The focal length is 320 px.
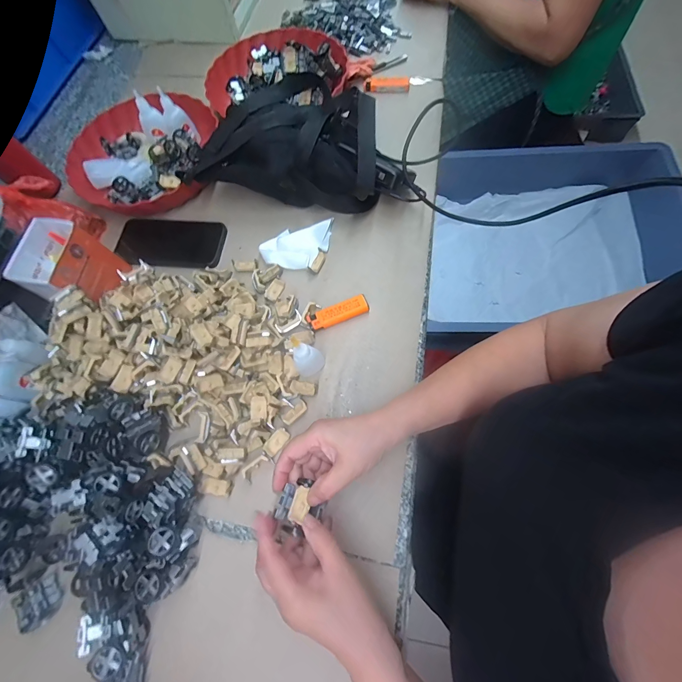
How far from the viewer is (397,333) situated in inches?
16.35

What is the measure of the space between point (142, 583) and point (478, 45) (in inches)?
42.27

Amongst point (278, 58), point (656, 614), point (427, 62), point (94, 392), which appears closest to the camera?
point (656, 614)

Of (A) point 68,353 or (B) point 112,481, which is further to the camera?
(A) point 68,353

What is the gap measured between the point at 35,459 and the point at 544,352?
0.557m

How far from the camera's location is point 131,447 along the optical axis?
14.36 inches

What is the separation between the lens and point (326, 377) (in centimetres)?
40.0

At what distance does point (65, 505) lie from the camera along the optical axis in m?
0.356

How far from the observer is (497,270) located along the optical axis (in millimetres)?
725

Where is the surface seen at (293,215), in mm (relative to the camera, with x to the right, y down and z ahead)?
(-75, -198, 510)

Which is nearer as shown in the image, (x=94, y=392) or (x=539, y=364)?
(x=539, y=364)

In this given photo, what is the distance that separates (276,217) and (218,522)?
16.94 inches

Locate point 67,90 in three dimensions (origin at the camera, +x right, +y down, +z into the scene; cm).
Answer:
(-58.5, -53.7, 69.1)

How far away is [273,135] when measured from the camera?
0.438m

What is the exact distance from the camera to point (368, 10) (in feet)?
2.130

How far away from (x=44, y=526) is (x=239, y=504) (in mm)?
218

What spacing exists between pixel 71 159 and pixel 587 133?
180.3 cm

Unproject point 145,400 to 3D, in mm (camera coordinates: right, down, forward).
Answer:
(-232, 71, 383)

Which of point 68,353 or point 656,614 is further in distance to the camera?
point 68,353

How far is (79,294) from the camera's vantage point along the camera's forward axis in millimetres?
393

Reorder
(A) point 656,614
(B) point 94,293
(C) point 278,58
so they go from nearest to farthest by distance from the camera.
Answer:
1. (A) point 656,614
2. (B) point 94,293
3. (C) point 278,58

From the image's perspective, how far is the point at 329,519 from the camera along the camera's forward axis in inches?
13.33

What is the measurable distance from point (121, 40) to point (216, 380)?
2.848ft
